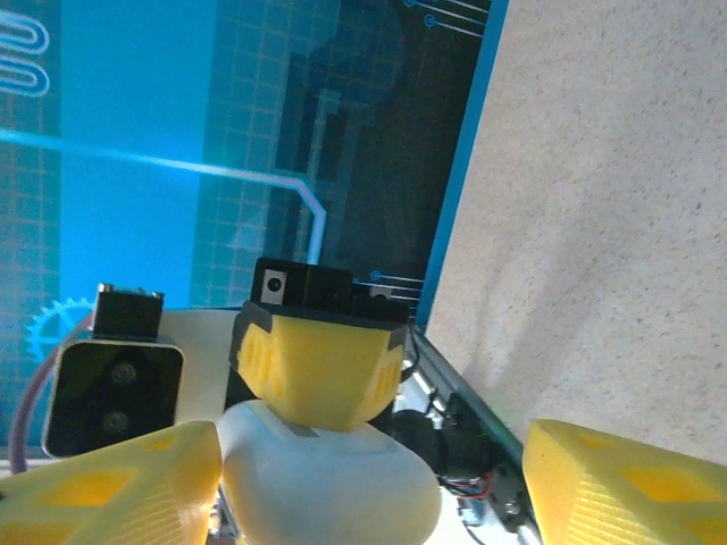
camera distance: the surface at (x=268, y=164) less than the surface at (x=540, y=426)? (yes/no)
No
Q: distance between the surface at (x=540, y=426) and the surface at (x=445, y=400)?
629 mm
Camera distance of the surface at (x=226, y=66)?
654 mm
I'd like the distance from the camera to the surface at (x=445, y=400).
686 mm
